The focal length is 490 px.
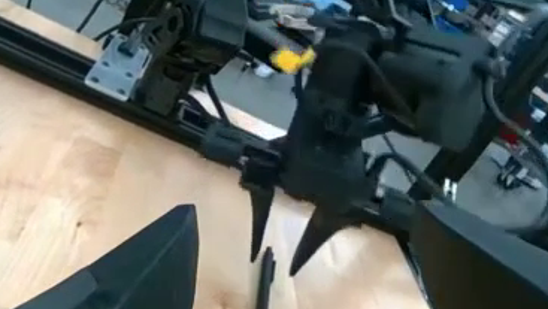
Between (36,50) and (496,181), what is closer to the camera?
(36,50)

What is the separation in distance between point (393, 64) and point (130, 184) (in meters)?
0.260

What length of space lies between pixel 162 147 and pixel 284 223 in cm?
15.8

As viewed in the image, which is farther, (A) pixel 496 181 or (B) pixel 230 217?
(A) pixel 496 181

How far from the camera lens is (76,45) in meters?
0.598

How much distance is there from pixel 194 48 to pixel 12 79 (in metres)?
0.189

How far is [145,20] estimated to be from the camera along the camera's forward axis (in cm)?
62.3

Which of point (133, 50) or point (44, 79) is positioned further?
point (133, 50)

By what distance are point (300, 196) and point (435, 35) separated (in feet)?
0.476

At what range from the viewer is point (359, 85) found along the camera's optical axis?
33.9 cm

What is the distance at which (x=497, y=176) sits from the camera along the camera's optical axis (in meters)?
4.563

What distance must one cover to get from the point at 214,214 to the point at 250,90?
2.652 m

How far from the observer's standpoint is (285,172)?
1.172ft

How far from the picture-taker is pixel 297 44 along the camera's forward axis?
101.0 cm

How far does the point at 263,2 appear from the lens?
1.053m

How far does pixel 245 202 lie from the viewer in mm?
529

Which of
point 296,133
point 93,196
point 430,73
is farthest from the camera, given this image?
point 93,196

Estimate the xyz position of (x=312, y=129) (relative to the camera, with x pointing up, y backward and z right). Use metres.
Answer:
(0.019, -0.352, 0.028)

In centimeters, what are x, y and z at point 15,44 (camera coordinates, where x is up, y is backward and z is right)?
(12.0, -51.0, -28.2)

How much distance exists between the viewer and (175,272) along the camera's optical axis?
0.282 feet

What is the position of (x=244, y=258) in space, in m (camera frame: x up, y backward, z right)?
(-0.095, -0.446, -0.028)

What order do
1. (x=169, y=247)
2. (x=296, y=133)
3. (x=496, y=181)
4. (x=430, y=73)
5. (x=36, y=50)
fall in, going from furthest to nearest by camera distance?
(x=496, y=181) > (x=36, y=50) > (x=296, y=133) > (x=430, y=73) > (x=169, y=247)

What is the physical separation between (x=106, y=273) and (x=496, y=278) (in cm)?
5.9
